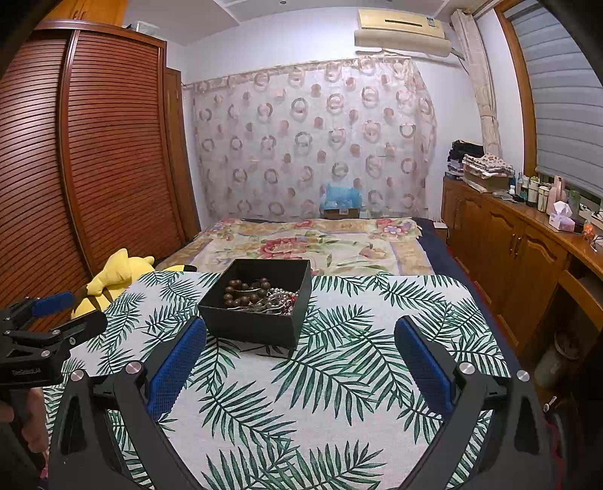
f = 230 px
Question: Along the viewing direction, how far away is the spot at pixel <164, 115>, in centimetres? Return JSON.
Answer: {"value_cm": 106.4}

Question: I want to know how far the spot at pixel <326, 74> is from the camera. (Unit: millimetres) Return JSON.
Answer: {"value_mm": 1610}

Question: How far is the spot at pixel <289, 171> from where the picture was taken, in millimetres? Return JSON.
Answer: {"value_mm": 2069}

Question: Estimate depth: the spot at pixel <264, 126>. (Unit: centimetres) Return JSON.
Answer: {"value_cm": 190.5}

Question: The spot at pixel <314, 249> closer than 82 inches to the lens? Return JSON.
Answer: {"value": true}

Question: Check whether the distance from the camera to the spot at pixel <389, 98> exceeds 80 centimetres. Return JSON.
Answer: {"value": true}

